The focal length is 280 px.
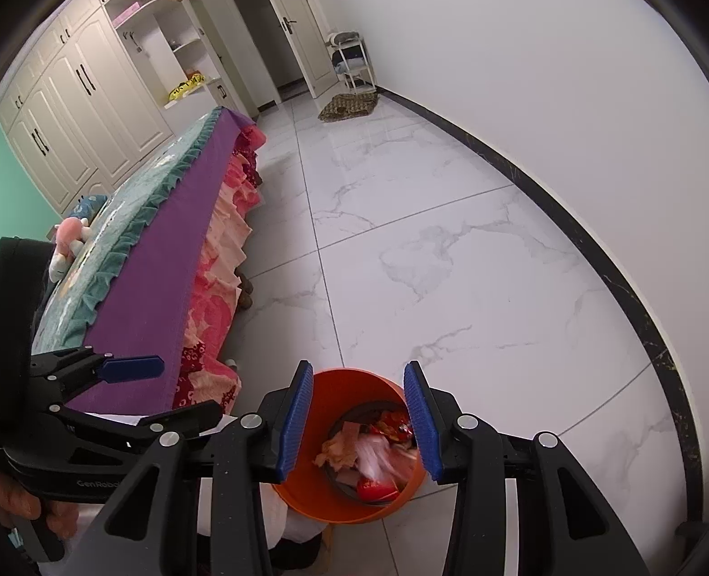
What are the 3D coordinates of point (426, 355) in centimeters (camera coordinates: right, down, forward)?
(17.0, 15.8, 63.0)

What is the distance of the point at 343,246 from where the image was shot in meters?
0.924

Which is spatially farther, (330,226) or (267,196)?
(267,196)

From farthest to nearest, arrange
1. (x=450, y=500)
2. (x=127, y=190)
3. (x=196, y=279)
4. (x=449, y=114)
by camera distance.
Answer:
(x=449, y=114), (x=127, y=190), (x=196, y=279), (x=450, y=500)

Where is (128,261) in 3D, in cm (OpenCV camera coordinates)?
(-38.1, -5.0, 35.4)

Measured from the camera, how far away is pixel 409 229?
88.7 centimetres

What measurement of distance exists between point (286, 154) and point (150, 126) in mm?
1243

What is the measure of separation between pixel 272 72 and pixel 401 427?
482.0cm

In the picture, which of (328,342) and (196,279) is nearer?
(196,279)

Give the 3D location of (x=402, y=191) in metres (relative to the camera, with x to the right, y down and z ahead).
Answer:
(0.185, -0.373, 1.022)

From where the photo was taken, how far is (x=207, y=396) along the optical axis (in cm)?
43.6

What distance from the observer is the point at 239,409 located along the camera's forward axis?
0.677 meters

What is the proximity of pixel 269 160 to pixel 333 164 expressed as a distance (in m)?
0.582

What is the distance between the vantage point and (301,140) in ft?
5.568

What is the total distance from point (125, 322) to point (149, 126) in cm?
216.6

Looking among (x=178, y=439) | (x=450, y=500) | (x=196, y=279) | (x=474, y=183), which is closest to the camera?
(x=178, y=439)

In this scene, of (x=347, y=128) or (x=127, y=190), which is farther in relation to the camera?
(x=347, y=128)

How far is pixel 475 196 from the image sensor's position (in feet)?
2.946

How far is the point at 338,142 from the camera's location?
1487 millimetres

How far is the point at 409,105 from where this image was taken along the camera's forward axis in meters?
1.513

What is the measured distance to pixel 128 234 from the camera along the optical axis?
377 millimetres

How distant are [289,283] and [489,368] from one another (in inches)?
25.50

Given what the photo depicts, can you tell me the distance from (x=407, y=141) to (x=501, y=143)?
54.5 centimetres
